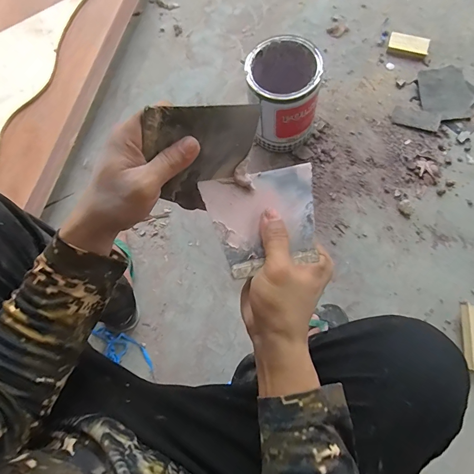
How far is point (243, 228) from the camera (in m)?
0.318
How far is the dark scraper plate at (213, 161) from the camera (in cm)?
31.4
